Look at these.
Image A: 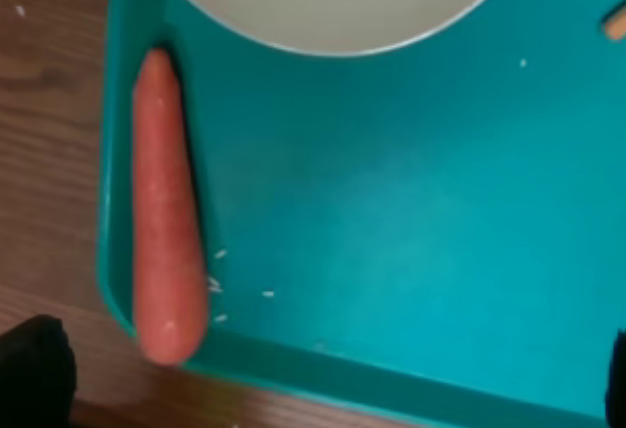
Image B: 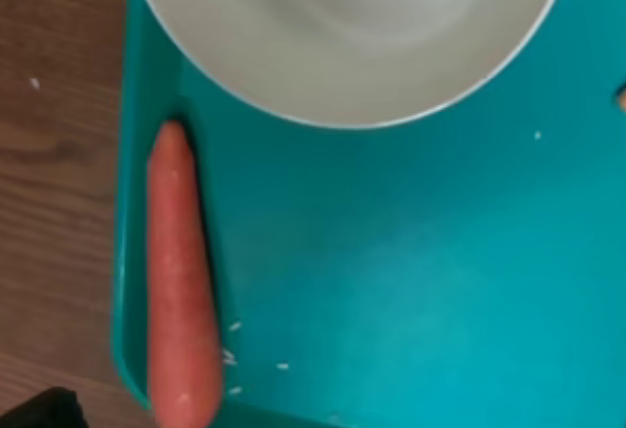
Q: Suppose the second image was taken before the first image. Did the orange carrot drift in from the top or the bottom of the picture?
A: The bottom.
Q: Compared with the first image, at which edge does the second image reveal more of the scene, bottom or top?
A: Top.
